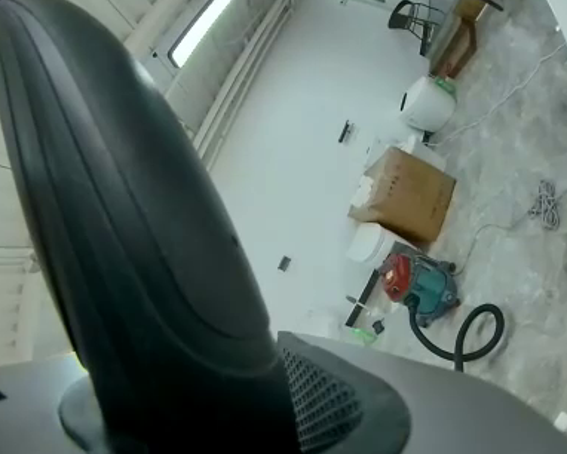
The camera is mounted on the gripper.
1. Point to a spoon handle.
Not in frame.
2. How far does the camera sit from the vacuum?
127 cm.
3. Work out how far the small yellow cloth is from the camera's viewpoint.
Not in the image.
